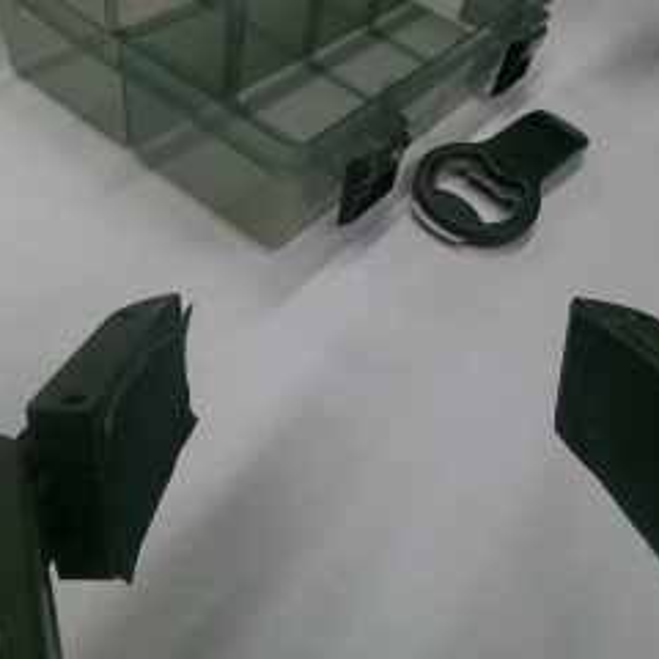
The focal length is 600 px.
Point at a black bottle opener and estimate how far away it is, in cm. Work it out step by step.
Position in the image: (509, 163)
Edge pixels: (450, 143), (539, 203)
Apparent size = √((539 − 450)² + (203 − 143)²) = 107 px
True size ≈ 4.0 cm
Depth = focal length × true size ÷ apparent size = 600 × 4.0 ÷ 107 = 22.4 cm
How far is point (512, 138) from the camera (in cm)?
23.4
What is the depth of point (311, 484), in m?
0.146
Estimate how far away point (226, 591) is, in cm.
12.8
